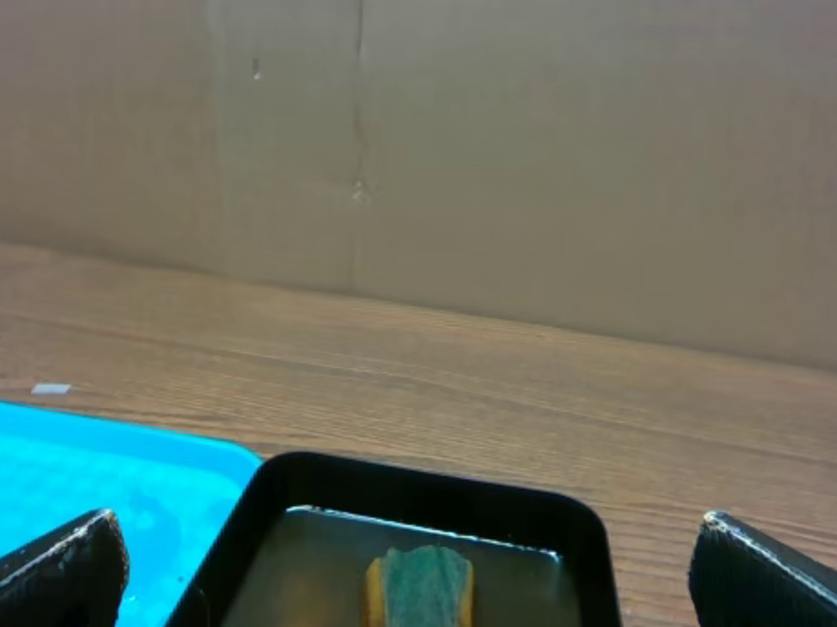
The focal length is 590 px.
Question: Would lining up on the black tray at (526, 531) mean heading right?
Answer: yes

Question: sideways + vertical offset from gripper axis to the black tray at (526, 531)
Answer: 6.6 centimetres right / 17.0 centimetres down

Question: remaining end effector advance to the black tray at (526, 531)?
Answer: 18.1 centimetres

